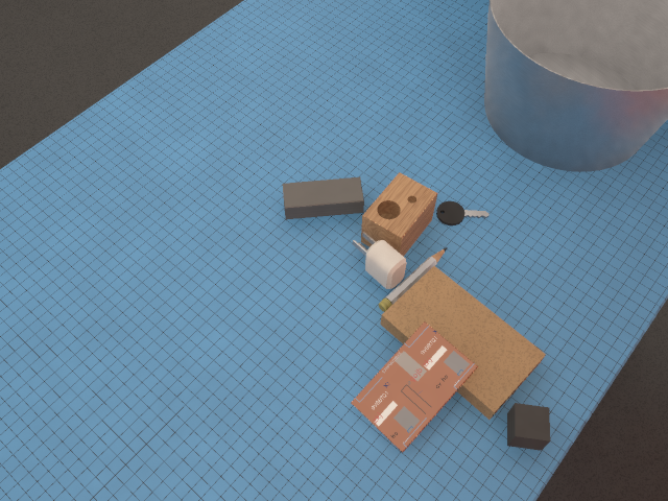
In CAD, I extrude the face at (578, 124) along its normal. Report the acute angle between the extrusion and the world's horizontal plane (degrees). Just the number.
9

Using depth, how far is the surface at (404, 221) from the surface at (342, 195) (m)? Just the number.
0.074

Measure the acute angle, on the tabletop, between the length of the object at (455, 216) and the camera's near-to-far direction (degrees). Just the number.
76

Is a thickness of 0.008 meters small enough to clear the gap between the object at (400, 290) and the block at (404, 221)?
yes

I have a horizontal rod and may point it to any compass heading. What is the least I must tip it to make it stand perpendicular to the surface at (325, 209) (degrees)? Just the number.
2

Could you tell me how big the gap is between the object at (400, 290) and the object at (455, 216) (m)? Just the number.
0.029

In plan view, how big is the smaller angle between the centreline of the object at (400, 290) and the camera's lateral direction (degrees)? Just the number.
45

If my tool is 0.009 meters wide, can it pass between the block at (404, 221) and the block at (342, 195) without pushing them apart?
yes

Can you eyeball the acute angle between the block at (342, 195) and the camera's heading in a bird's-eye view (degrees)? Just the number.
84

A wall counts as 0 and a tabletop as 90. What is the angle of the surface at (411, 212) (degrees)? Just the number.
90

